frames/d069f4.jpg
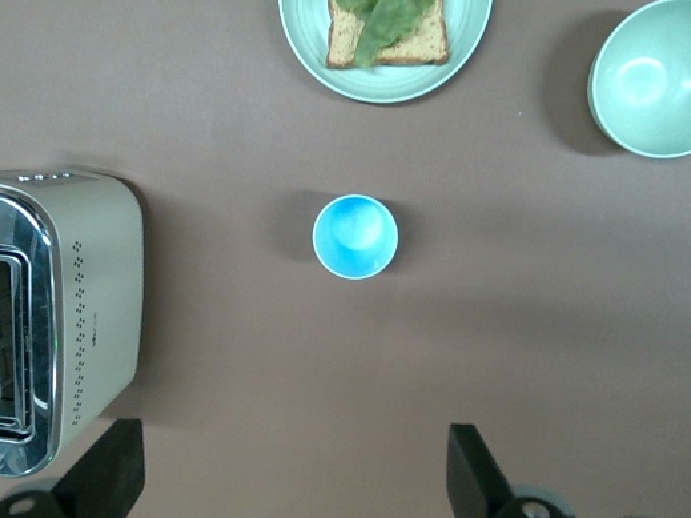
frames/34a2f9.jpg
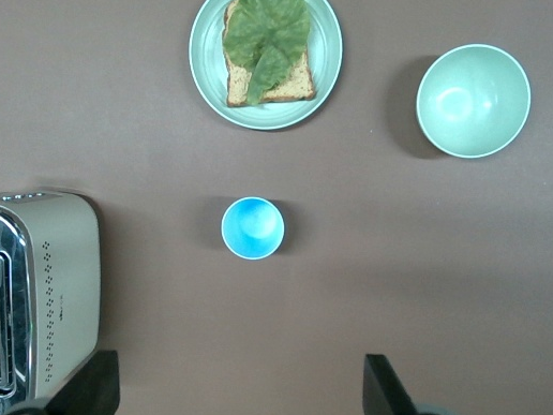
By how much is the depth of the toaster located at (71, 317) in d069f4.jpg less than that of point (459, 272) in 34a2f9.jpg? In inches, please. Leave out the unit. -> 6.6
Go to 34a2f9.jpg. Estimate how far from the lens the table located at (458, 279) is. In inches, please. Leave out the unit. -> 23.1
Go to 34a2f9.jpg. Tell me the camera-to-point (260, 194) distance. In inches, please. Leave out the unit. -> 23.0
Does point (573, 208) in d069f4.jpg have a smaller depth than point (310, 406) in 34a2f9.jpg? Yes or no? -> yes
